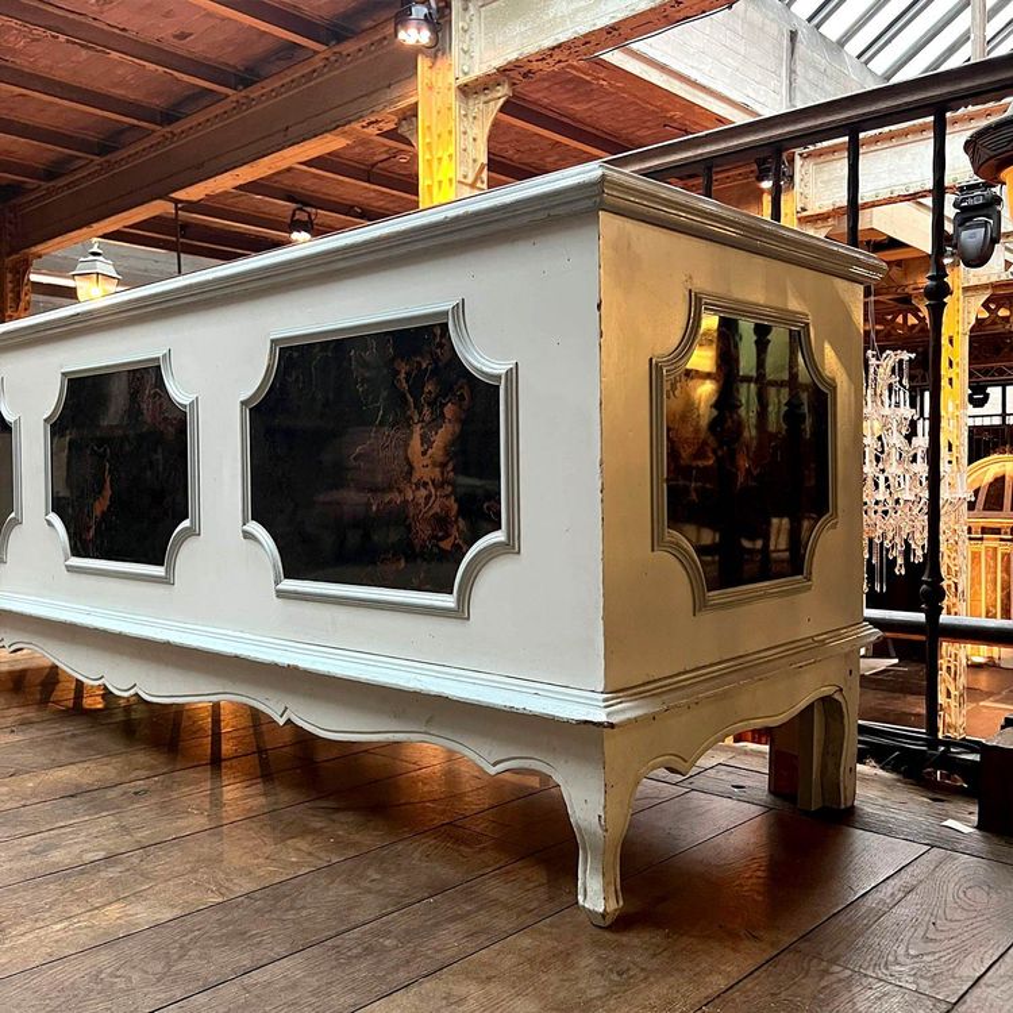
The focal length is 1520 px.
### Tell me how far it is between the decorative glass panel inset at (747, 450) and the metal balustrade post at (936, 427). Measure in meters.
0.50 meters

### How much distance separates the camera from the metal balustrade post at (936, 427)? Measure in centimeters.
252 centimeters

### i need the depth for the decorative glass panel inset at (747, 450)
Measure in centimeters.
218 centimeters

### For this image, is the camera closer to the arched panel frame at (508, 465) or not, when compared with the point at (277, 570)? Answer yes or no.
yes

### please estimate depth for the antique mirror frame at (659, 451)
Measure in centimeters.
203 centimeters

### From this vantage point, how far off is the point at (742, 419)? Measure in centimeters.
217 centimeters

